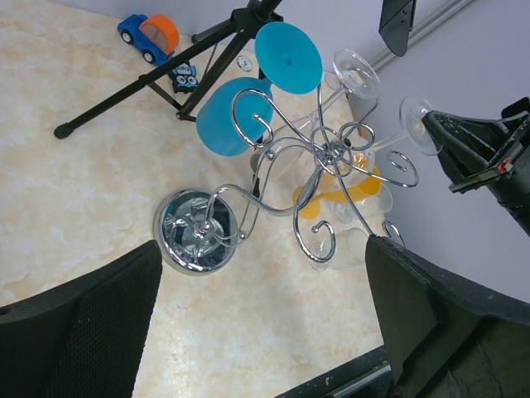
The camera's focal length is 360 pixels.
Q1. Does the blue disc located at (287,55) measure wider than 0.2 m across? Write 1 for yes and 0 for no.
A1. 0

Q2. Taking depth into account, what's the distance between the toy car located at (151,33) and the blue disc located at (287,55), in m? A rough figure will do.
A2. I get 0.39 m.

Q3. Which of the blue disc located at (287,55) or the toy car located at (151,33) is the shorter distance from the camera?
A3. The blue disc.

